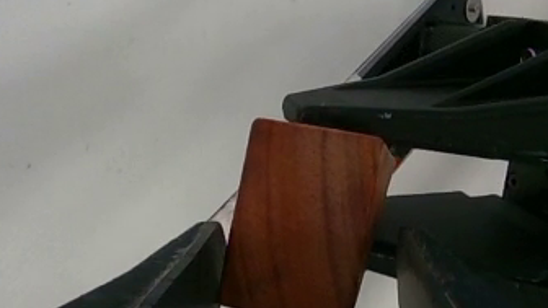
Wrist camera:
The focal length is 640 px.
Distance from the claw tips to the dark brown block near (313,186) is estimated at 0.7in.
